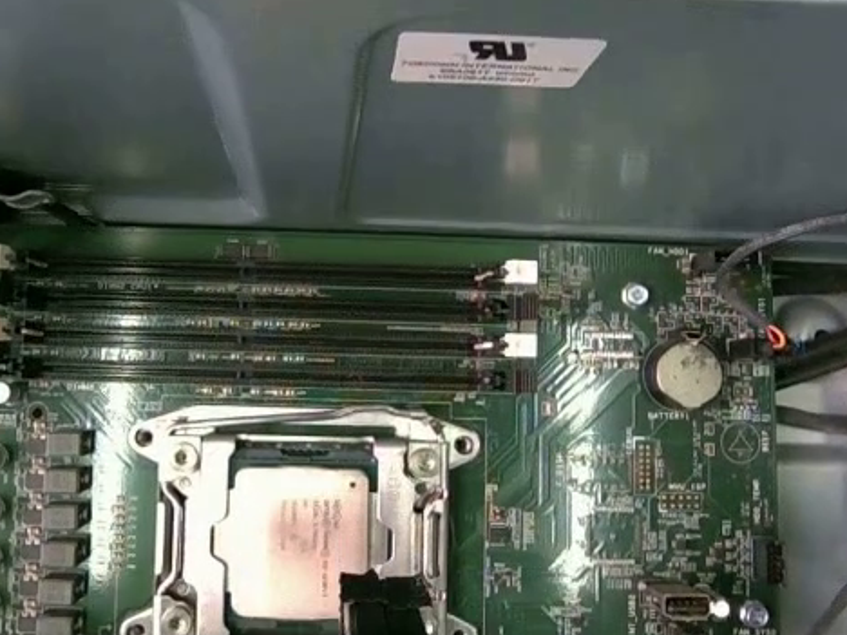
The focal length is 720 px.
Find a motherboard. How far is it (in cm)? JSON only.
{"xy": [594, 483], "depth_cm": 21.3}
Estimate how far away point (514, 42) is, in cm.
10.3
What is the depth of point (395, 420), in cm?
21.0
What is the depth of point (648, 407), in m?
0.215
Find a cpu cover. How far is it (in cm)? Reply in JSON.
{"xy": [428, 511], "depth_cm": 20.5}
